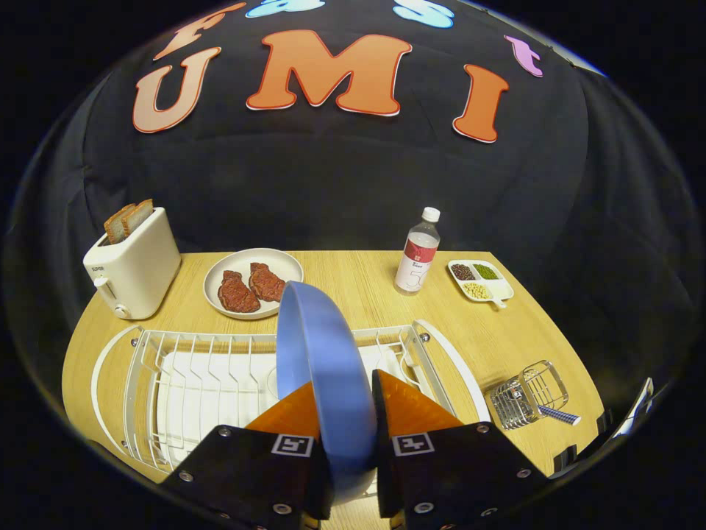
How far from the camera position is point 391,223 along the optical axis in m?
0.654

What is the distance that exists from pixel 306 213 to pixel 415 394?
575 mm

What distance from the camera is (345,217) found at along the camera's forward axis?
627 mm

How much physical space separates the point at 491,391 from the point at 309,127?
2.226ft

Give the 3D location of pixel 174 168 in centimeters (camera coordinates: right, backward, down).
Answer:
(-46.5, -45.2, -29.6)

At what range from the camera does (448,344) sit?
232 mm

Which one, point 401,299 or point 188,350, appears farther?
point 401,299

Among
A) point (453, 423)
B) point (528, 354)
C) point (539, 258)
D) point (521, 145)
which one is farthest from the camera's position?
point (539, 258)

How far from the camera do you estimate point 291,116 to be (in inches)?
17.13

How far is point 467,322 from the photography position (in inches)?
16.49

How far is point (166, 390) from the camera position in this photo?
216 millimetres

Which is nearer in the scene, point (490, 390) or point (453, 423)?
point (453, 423)

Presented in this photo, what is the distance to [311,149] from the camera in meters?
0.498

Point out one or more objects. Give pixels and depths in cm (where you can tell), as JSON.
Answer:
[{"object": "table", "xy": [351, 277], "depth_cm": 51.4}, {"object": "white dish rack", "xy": [198, 375], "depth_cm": 25.7}, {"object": "spoon", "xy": [562, 417]}, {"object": "blue plate", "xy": [324, 368], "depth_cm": 9.2}, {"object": "wire basket", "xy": [528, 400]}]

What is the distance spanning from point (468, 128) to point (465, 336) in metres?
0.583

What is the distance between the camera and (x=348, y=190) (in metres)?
0.579

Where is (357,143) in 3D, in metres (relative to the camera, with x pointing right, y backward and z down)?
(0.011, -0.501, -0.330)

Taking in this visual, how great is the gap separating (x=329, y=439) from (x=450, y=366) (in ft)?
1.082
